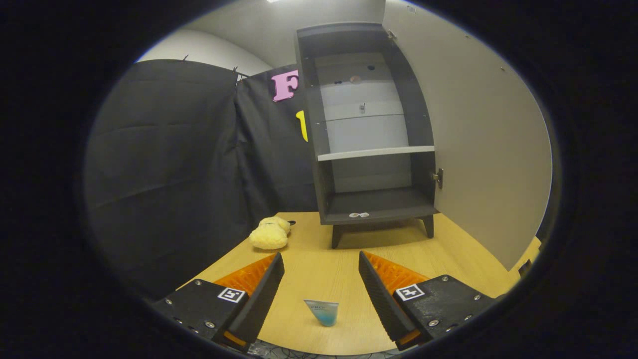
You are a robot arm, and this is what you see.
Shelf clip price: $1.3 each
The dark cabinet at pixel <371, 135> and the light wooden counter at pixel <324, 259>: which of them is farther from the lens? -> dark cabinet
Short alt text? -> Robot gripper facing a cabinet on a table
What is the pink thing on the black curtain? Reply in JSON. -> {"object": "letter F"}
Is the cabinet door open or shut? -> The cabinet door is open.
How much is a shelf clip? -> $1.3 each
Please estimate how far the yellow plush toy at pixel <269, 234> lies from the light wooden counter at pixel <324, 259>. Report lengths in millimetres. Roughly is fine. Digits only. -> 196
